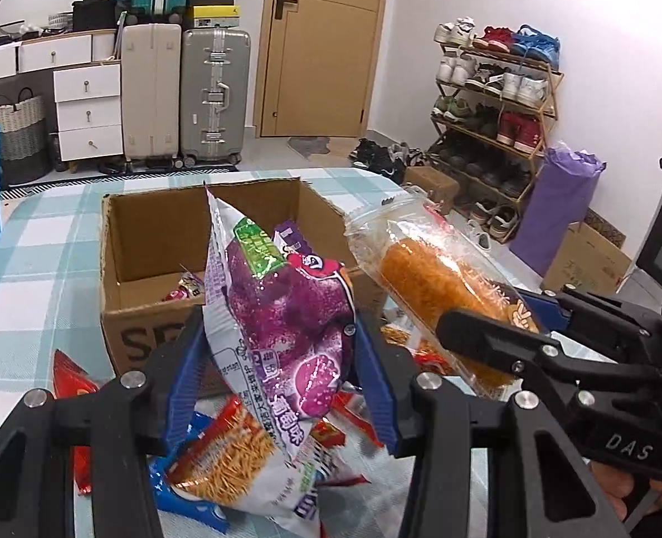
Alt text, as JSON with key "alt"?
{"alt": "Gripper holding a snack packet above a table with a cardboard box and other snacks"}
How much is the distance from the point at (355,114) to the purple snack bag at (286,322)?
The distance is about 276.1 cm.
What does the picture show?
A gripper holds up a snack packet in front of a cardboard box on a checked tablecloth, with more packaged snacks around it and suitcases and a shoe rack in the background.
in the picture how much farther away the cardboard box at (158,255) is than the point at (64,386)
Estimated 16.0 cm.
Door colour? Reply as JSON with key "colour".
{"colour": "light brown"}
